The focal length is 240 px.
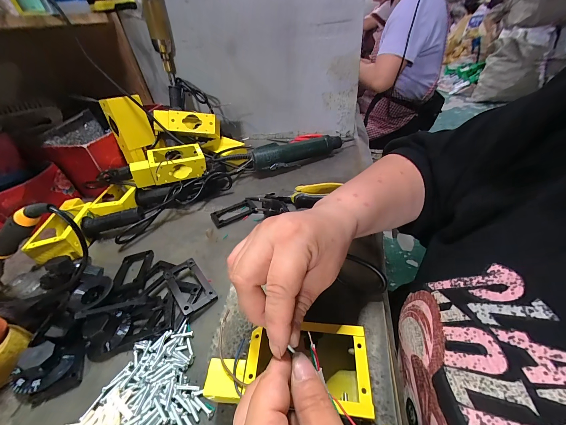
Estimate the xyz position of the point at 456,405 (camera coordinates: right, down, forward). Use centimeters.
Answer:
(12.1, 13.4, 16.8)

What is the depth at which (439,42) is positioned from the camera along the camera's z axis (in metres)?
0.983

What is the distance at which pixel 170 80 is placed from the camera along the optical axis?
611 millimetres

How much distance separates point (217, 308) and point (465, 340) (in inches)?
9.28

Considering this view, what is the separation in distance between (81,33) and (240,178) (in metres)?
0.464

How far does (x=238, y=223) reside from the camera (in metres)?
0.404

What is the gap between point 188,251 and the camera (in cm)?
36.7

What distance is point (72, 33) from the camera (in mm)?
525

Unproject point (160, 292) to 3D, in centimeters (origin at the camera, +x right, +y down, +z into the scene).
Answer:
(-15.7, 10.2, 30.9)

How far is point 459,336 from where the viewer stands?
0.185 metres

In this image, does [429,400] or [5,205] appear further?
[5,205]

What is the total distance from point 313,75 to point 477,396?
614mm

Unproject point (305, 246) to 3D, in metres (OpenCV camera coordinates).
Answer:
(0.015, 0.023, 0.161)

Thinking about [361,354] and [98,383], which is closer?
[361,354]

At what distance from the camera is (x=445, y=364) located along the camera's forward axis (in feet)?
0.604

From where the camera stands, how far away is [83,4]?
1.618ft

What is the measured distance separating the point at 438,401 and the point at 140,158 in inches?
23.38

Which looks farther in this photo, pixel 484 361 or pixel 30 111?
pixel 30 111

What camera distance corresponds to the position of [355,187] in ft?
0.829

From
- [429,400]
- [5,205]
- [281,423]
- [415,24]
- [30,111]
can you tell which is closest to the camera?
[281,423]

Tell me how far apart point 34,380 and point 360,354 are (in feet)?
1.000

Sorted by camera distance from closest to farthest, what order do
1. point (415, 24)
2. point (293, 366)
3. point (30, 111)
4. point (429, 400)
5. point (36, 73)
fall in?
1. point (293, 366)
2. point (429, 400)
3. point (30, 111)
4. point (36, 73)
5. point (415, 24)

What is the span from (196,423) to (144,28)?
28.78 inches
